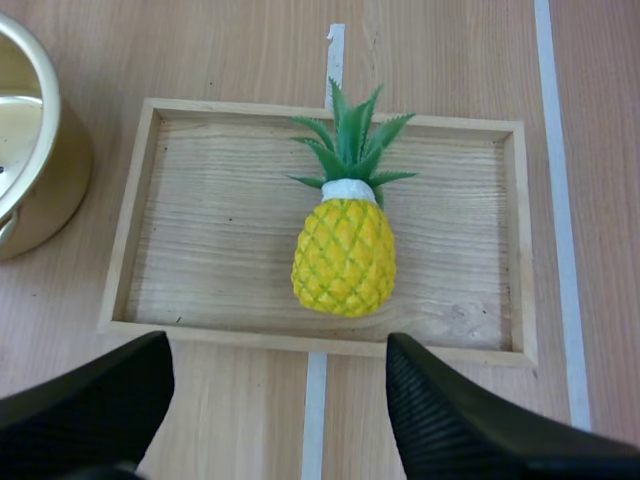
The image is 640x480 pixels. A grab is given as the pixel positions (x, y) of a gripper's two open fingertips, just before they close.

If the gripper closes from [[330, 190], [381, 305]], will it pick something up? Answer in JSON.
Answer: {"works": false, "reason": "finger_hits_object"}

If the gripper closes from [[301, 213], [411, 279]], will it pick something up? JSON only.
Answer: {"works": true}

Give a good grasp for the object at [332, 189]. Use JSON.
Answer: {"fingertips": [[285, 229], [412, 256]]}

